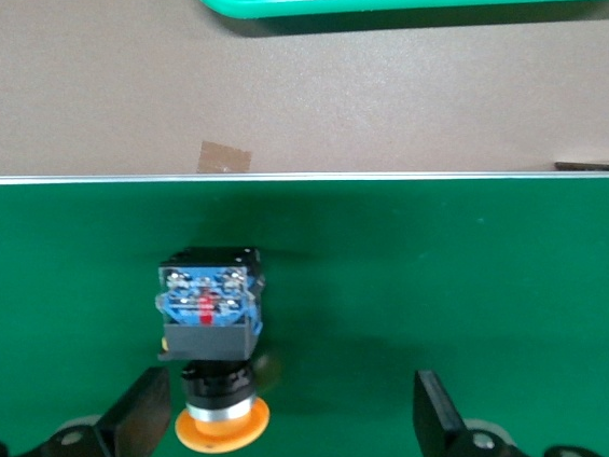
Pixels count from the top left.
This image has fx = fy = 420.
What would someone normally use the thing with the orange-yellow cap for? It is normally pressed by hand to switch an electrical circuit or control a machine.
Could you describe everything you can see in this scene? A push-button switch with an orange-yellow cap, a black and silver collar and a blue and grey body lies on a green surface. Dark gripper fingers reach in from the bottom corners. Beyond the green surface's pale edge is a beige area with a piece of brown tape and part of a bright green object at the top.
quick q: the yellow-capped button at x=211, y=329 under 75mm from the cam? No
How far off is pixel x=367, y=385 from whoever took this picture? The scene depth at pixel x=367, y=385 is 187mm.
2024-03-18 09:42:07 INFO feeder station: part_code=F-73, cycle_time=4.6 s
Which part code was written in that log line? The part code in the log line is F-73.
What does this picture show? It shows a robot gripper's view of an orange-yellow push-button switch lying on a green surface.
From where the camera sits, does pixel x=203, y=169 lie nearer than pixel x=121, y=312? No
